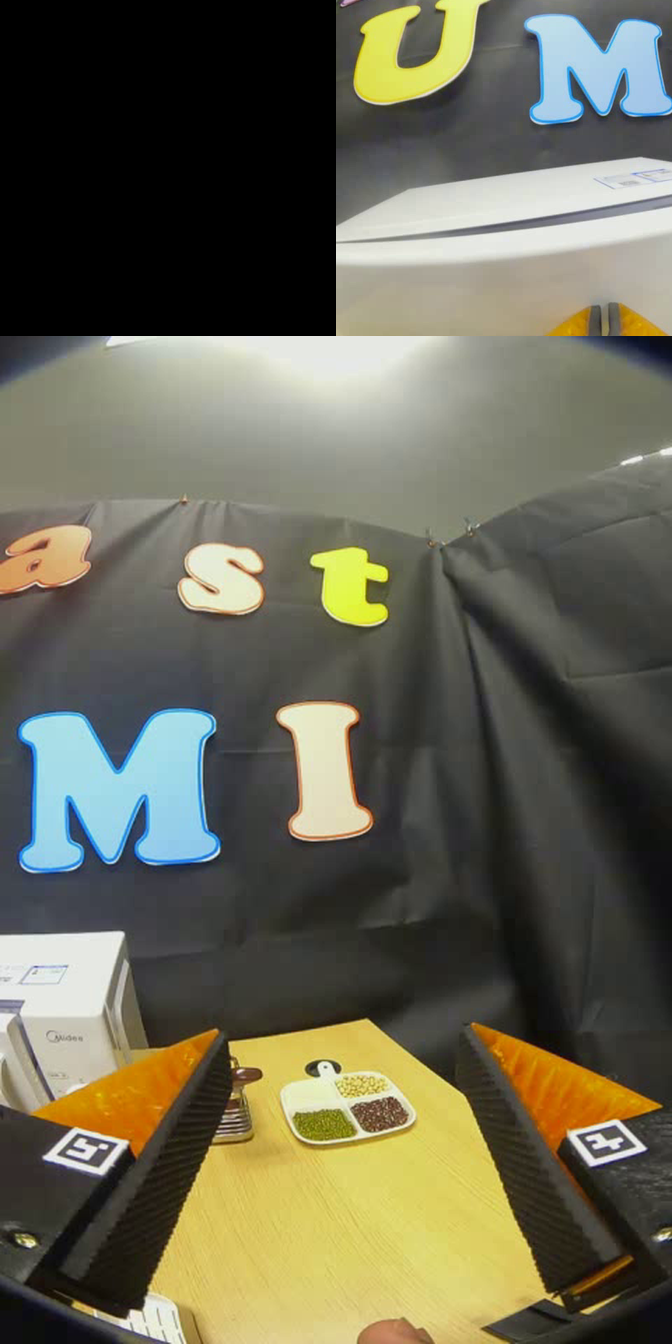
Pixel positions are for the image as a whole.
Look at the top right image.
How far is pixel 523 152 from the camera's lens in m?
0.574

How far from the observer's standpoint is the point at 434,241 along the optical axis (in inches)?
5.89

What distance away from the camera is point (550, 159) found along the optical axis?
575mm

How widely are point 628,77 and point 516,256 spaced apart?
0.611 m

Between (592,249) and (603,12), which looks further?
(603,12)

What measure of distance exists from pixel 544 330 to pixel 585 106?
0.546 m

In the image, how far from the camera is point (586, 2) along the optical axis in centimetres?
56.7

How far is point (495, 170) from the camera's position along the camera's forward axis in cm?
57.2

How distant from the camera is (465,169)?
1.865 feet

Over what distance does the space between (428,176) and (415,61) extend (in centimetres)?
29.6

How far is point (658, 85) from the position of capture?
1.861 ft

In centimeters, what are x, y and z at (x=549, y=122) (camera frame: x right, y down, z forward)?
(9.5, -11.3, 57.5)

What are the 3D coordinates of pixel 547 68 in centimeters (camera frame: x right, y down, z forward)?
(8.3, -25.9, 57.2)

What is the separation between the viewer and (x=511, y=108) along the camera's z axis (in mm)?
572

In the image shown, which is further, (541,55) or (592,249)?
(541,55)

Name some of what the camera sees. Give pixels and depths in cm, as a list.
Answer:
- microwave door [502, 290]: 13.2 cm

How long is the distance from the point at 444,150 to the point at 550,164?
23.5 cm

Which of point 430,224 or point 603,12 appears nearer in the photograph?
point 430,224
